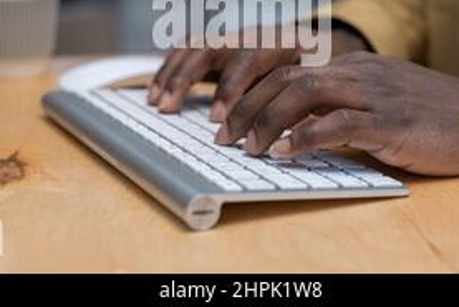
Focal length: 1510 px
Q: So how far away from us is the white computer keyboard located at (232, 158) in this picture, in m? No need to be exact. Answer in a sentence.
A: The white computer keyboard located at (232, 158) has a depth from the camera of 0.95 m.
